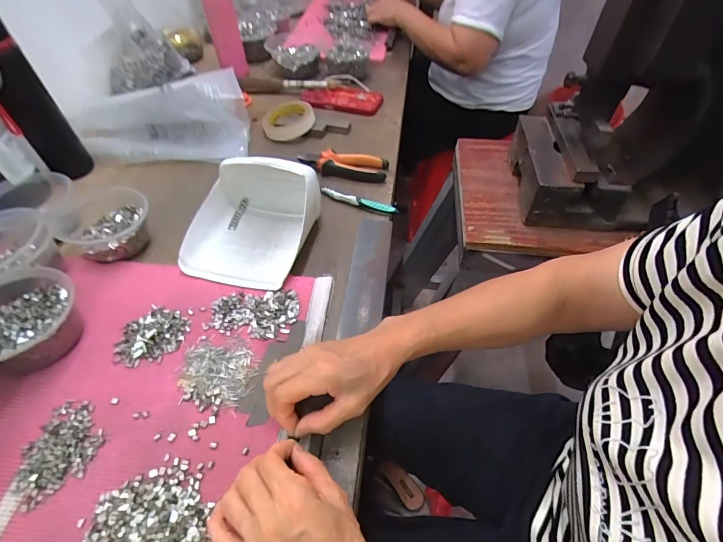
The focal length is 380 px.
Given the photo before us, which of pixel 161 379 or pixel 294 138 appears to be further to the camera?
pixel 294 138

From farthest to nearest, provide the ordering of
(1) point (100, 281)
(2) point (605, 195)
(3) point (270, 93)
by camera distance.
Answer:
(3) point (270, 93), (2) point (605, 195), (1) point (100, 281)

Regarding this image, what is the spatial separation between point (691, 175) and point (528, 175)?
219mm

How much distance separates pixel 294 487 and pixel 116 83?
0.91 metres

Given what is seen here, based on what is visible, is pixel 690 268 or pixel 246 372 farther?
pixel 246 372

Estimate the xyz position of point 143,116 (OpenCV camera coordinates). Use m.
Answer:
(-0.383, -0.272, 0.663)

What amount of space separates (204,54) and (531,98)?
918 millimetres

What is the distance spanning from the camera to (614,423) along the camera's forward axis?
27.0 centimetres

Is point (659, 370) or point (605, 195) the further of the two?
point (605, 195)

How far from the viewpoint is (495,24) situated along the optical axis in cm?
90.5

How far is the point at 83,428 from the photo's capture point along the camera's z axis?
0.36 m

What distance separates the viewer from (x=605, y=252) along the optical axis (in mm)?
368

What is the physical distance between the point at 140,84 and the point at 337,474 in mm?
876

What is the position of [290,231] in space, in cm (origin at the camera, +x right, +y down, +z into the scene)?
(-10.2, -5.6, 53.7)

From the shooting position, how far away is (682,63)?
437 mm

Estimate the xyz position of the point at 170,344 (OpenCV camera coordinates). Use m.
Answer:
(-0.212, 0.082, 0.419)

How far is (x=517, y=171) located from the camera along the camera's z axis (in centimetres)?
67.3

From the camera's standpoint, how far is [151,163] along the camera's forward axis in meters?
0.67

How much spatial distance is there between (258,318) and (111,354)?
161mm

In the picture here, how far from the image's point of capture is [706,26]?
0.40 m

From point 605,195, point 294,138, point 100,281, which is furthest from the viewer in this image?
point 294,138

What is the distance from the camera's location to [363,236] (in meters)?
0.53

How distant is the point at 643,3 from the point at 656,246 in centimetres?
31.7
